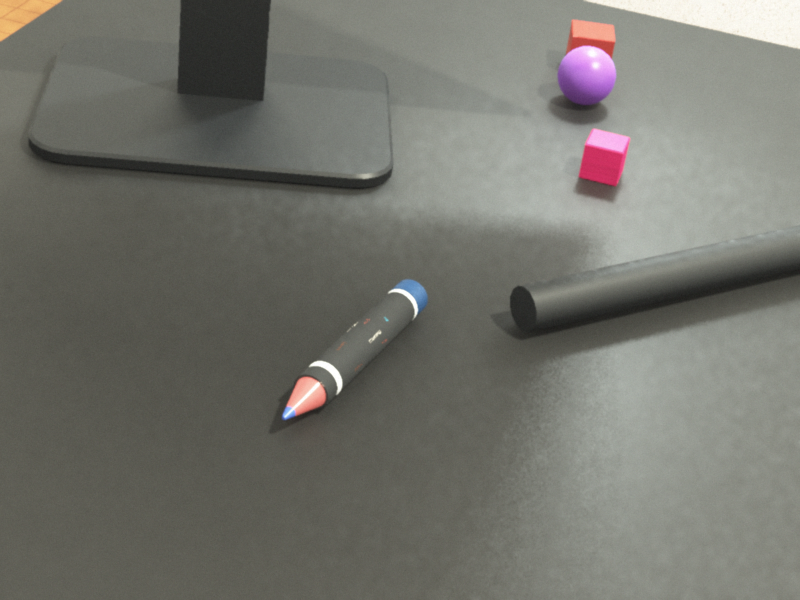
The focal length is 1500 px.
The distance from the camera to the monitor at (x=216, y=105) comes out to 37.4 inches.
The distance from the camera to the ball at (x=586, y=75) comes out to 39.9 inches.
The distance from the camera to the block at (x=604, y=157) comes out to 36.8 inches.
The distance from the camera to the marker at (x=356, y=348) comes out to 28.7 inches.
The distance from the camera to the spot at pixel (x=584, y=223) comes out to 35.3 inches.
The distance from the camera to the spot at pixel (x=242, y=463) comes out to 26.6 inches.
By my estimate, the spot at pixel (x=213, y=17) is 36.7 inches from the camera.
